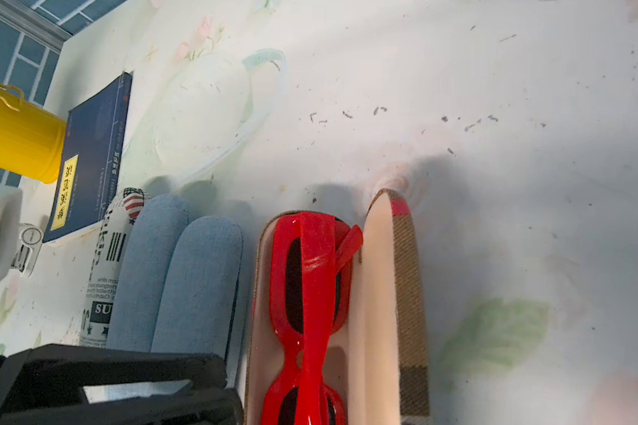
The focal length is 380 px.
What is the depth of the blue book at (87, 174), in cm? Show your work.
Actual size ≈ 18.5 cm
Opposite edges: (76, 232), (104, 87)
Apparent size = √((104 - 76)² + (232 - 87)²) = 148 px
Distance from the camera = focal length × actual size / apparent size = 380 × 18.5 / 148 = 47.5 cm
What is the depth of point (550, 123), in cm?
19.2
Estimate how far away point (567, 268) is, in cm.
17.2
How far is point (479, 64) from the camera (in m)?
0.22
